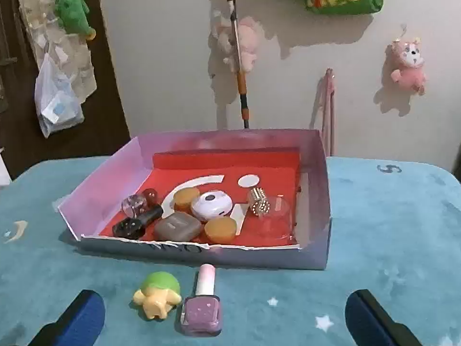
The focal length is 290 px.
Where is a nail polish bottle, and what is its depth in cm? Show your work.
Pixel: (200, 313)
Opposite edges: (185, 299), (219, 299)
Size in the image = 219 - 185 = 34 px
Real size ≈ 3.1 cm
Distance from the camera = focal length × real size / size in the image = 290 × 3.1 / 34 = 26.4 cm
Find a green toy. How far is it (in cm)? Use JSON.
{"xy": [70, 9], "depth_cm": 84.3}
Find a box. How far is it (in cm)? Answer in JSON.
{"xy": [94, 201], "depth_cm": 39.0}
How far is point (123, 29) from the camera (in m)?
1.21
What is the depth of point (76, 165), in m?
0.62
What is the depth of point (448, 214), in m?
0.32
